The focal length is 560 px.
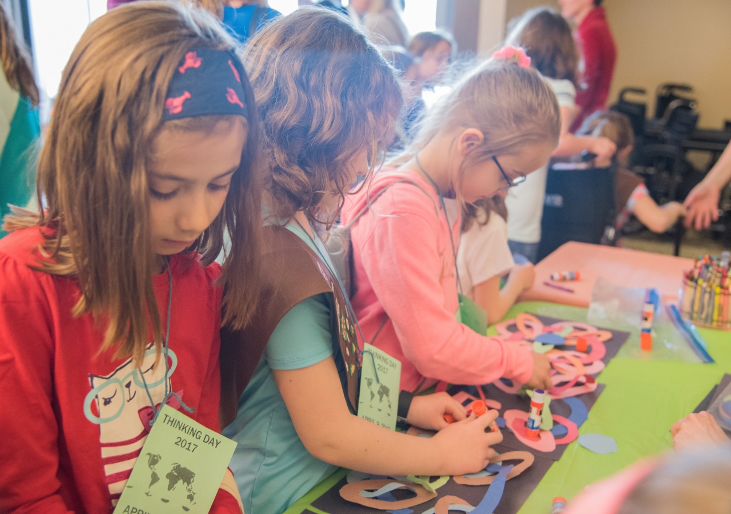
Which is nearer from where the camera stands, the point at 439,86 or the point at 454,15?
the point at 439,86

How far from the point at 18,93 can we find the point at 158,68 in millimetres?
1115

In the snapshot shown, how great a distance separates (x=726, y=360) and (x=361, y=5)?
2.56 m

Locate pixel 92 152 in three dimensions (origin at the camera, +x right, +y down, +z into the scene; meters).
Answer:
(-0.28, -0.11, 0.57)

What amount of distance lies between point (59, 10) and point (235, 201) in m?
2.36

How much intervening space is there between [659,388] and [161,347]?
1.00m

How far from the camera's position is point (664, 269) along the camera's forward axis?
196 cm

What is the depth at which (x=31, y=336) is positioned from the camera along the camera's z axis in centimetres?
60

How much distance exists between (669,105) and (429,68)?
471cm

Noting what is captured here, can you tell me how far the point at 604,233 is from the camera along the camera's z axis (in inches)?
113

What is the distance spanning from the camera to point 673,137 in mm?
5316

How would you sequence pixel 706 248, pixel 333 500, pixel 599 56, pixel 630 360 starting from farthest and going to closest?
pixel 706 248
pixel 599 56
pixel 630 360
pixel 333 500

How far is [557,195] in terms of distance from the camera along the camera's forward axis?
109 inches

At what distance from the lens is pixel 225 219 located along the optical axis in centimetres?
75

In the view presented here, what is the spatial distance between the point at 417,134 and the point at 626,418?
0.73 metres

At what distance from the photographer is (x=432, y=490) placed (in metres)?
0.83

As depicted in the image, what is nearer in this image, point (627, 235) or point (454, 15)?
point (454, 15)

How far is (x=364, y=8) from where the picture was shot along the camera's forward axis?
3.09 metres

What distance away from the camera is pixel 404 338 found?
1038mm

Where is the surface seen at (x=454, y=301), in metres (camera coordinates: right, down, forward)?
(0.19, 0.10, 1.21)

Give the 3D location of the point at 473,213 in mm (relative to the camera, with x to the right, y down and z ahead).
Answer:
(268, -107, 1389)

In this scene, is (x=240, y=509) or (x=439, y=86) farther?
(x=439, y=86)

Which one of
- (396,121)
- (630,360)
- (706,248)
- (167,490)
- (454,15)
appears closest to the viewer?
(167,490)
